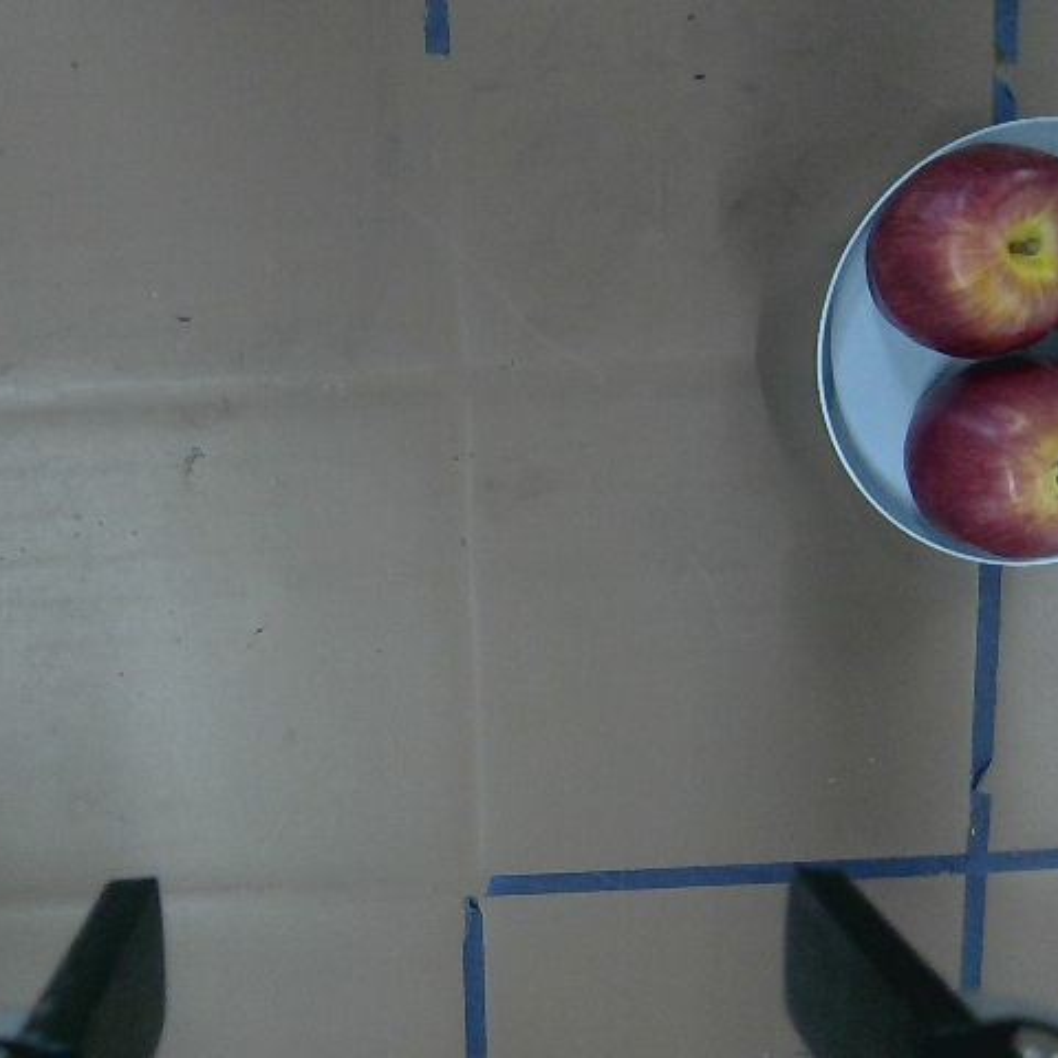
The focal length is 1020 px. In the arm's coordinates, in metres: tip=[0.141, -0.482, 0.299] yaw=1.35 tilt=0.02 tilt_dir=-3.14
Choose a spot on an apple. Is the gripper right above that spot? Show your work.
Apple: pixel (984, 241)
Where the gripper would land: (427, 601)
Error right in the image ≈ 0.202 m
Error up in the image ≈ 0.139 m
Image right, in the arm's axes = (cos(yaw), sin(yaw)) = (cos(1.35), sin(1.35)) = (0.219, 0.976)
Image up, in the arm's axes = (-sin(yaw), cos(yaw)) = (-0.976, 0.219)
Move = error right * image right + error up * image up = 0.202 * (0.219, 0.976) + 0.139 * (-0.976, 0.219) = (-0.091, 0.228) m
New position = tip + move = (0.141, -0.482) + (-0.091, 0.228) = (0.050, -0.254) m
Distance to move = sqrt((-0.091)^2 + 0.228^2) = 0.245 m
Lined up (within 0.02 m)? 0.245 >= 0.02, so no
